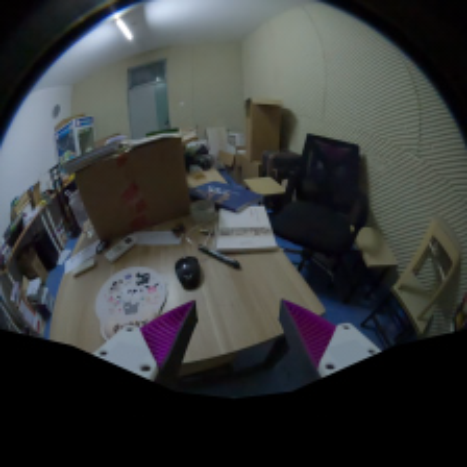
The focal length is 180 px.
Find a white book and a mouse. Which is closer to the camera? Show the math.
White book: pixel (251, 230), depth ≈ 59.1 cm
Mouse: pixel (186, 269), depth ≈ 44.5 cm
Depths: 44.5 < 59.1
Answer: mouse
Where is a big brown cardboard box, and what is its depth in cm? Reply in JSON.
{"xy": [142, 186], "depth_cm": 57.4}
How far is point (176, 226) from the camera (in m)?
0.638
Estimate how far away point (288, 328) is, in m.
0.117
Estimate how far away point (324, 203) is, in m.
1.273
